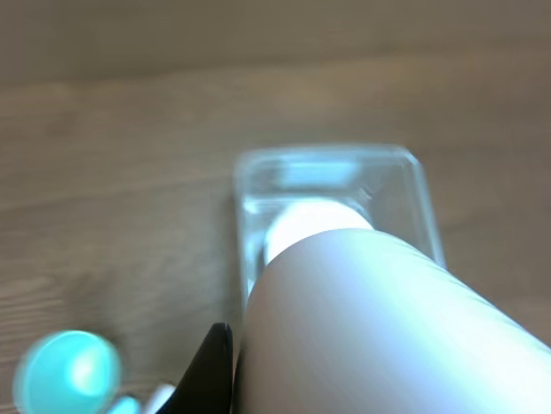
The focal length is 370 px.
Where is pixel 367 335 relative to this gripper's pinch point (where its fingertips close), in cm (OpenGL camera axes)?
(2.4, 1.2, 2.9)

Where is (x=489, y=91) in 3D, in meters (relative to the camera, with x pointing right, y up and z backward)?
(0.313, 0.169, -0.569)

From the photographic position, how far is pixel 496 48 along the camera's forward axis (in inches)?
23.44

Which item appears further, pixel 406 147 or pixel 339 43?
pixel 339 43

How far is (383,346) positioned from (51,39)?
568 millimetres

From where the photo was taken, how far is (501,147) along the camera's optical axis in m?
0.541

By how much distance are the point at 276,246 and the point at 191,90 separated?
25.3cm

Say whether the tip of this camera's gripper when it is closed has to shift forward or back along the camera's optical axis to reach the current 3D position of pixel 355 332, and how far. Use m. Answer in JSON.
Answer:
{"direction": "back", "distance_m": 0.028}

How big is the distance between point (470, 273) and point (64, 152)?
1.707 feet

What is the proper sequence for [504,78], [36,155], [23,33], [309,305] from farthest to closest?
[504,78] > [23,33] > [36,155] > [309,305]

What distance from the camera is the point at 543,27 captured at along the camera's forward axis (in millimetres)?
622

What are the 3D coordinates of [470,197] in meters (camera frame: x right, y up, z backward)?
(0.255, 0.013, -0.509)

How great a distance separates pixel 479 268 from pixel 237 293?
303 millimetres

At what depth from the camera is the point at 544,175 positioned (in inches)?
21.19

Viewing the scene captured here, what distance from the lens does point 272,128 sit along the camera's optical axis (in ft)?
1.617

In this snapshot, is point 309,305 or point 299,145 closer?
point 309,305

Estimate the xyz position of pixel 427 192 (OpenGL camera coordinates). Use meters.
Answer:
(0.197, 0.019, -0.501)

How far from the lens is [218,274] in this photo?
42.5 centimetres

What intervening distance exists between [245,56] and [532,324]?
498mm

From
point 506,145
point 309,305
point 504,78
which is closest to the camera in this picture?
point 309,305

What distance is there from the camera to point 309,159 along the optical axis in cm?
37.9

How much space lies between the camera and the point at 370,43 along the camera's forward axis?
1.834ft

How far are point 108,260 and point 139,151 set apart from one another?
139 millimetres

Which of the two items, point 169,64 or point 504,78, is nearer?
point 169,64

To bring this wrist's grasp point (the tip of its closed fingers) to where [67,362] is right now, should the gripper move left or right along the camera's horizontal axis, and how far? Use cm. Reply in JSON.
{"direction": "left", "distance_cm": 18.7}

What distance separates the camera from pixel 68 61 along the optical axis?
467 millimetres

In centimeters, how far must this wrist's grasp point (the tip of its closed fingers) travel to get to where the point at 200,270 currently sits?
33.9
